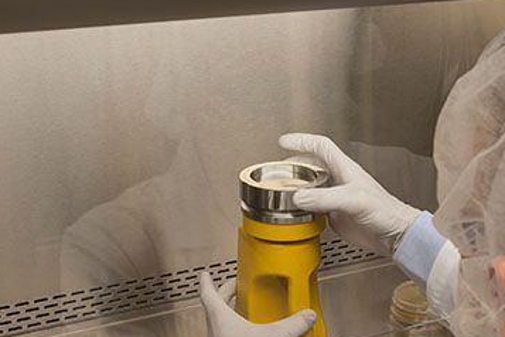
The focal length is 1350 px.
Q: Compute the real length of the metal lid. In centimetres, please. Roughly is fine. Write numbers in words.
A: Eleven centimetres.
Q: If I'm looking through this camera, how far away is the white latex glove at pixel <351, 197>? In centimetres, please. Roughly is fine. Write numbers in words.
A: One hundred sixty-five centimetres.
